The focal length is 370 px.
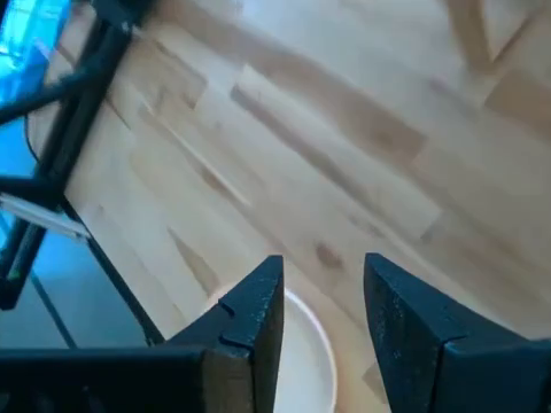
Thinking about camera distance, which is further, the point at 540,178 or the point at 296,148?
the point at 296,148

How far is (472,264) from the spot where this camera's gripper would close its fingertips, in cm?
25.6

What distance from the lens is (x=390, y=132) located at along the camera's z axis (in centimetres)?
35.1

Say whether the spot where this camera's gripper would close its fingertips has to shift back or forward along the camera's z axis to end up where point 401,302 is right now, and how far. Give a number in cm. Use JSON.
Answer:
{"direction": "back", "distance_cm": 3.5}

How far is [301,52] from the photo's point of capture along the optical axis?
1.330 ft

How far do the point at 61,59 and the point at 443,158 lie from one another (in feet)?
2.190

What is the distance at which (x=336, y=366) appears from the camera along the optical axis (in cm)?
37.7

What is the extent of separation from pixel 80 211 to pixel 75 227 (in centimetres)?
2.9

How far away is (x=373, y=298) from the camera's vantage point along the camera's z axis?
0.092 m

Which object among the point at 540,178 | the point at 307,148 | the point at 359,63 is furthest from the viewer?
the point at 307,148

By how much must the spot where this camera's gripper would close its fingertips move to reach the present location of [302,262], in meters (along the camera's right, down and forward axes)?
(0.015, 0.041, 0.293)

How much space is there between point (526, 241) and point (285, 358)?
0.868 feet

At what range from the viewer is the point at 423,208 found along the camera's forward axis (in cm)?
33.4

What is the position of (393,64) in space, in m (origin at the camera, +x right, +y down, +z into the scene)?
(0.113, -0.136, 0.351)

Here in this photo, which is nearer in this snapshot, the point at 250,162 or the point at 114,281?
the point at 250,162

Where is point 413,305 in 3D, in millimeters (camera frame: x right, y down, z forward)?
(27, 19, 71)

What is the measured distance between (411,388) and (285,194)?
13.65 inches

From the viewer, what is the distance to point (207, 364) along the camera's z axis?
0.118 feet

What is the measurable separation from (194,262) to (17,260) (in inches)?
17.62

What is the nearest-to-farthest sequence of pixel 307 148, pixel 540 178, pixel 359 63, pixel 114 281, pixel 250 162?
pixel 540 178
pixel 359 63
pixel 307 148
pixel 250 162
pixel 114 281

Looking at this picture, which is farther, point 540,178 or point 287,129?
point 287,129

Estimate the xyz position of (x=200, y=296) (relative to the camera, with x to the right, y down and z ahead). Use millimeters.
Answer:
(-96, 116, 481)

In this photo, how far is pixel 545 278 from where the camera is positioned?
282 mm

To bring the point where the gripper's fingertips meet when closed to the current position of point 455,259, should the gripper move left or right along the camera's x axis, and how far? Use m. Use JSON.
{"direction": "right", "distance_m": 0.143}

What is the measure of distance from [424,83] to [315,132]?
11.7cm

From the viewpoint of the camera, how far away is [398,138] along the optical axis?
13.66 inches

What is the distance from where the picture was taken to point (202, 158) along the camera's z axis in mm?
483
